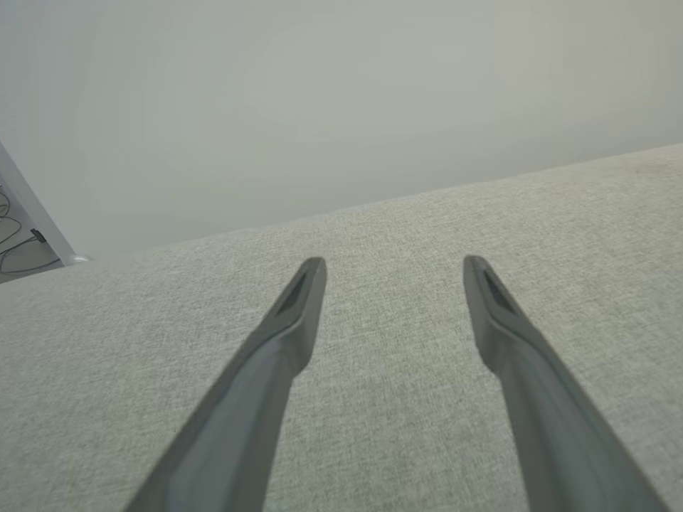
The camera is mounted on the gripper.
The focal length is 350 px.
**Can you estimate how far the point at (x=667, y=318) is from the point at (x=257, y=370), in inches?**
6.9

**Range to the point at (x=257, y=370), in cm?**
7.0

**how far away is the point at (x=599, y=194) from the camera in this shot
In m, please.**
0.239

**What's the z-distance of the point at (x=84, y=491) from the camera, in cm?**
13.3

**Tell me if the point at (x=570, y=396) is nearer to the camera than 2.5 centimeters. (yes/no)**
no

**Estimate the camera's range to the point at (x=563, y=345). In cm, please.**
13.9

